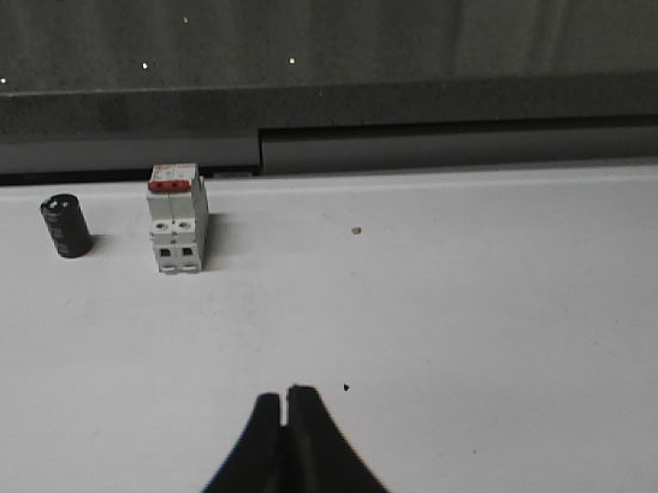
Q: Please report the distance between the lens and the black cylinder. [inches] No need to be exact. Answer in a sentence.
A: The black cylinder is at a depth of 19 in.
Q: Determine whether the black cylinder is narrower than 2 in.
A: Yes.
Q: How long is the breaker, measured along its longest visible side? [inches] No need to be exact. Answer in a sentence.
A: From one end to the other, the breaker is roughly 3 in.
Q: Longest side of the black cylinder — how long? [inches] No need to be exact. Answer in a sentence.
A: The physical length of the black cylinder comes to roughly 2 in.
